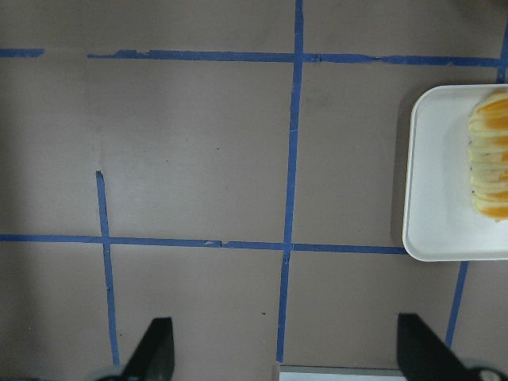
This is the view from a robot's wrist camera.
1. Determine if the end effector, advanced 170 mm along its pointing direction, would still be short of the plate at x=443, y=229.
Yes
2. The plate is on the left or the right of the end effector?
right
